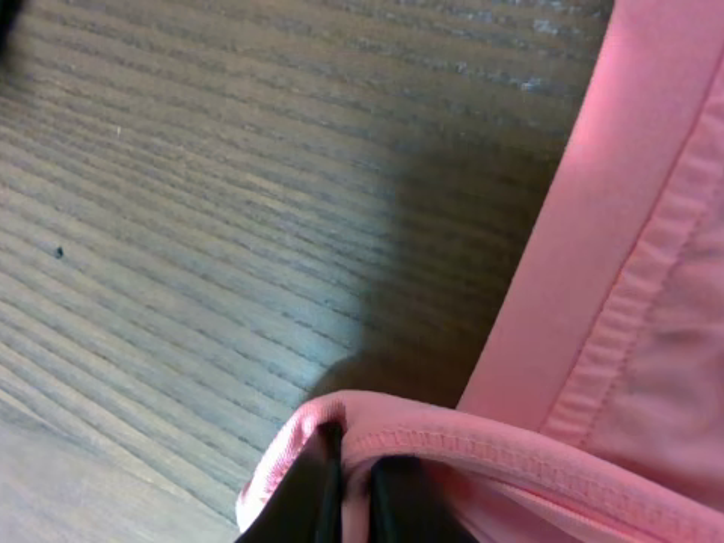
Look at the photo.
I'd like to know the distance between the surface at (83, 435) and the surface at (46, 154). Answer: Estimated: 7.2 cm.
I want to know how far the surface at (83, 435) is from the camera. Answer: Approximately 12.6 cm.
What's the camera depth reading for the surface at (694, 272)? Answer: Somewhere near 7.5 cm.
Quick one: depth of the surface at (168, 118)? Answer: 9.8 cm or so.
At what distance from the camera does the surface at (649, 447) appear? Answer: The depth is 8.2 cm.
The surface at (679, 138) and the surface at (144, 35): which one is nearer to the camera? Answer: The surface at (679, 138) is in front.
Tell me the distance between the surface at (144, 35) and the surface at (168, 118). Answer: 1.7 cm
